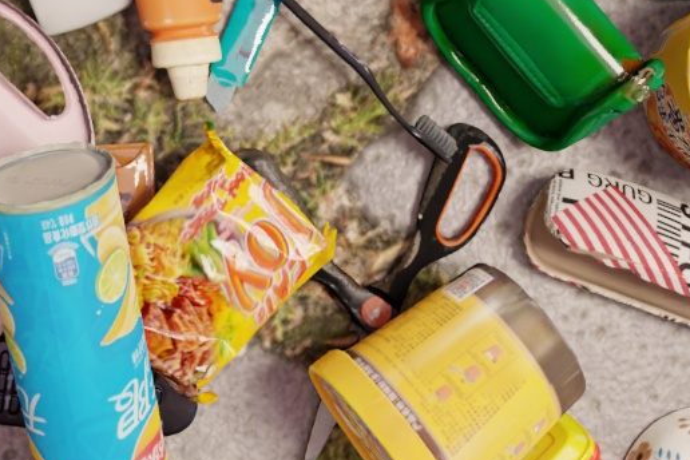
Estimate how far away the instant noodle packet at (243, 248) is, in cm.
68.8
